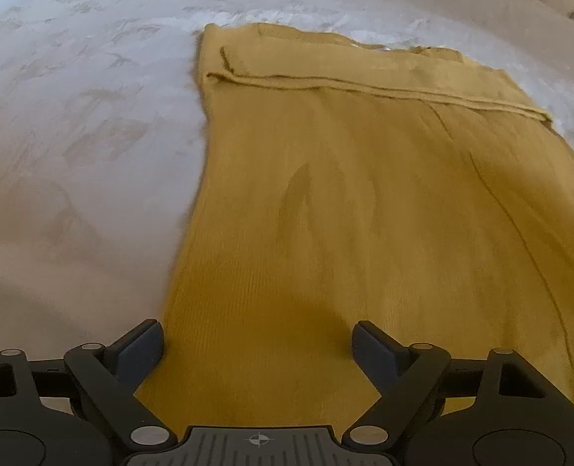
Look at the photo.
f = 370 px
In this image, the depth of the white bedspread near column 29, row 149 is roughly 19.7 centimetres.
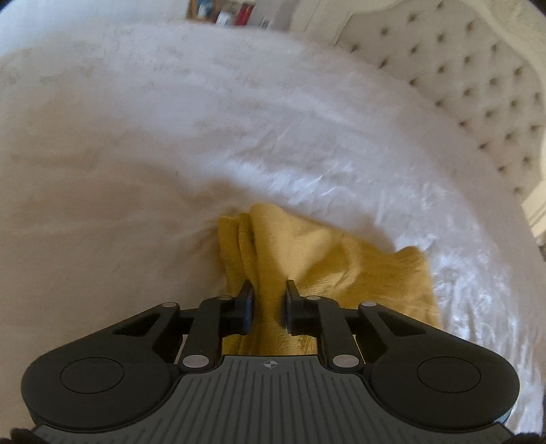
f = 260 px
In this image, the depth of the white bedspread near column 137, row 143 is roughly 17.3 centimetres.
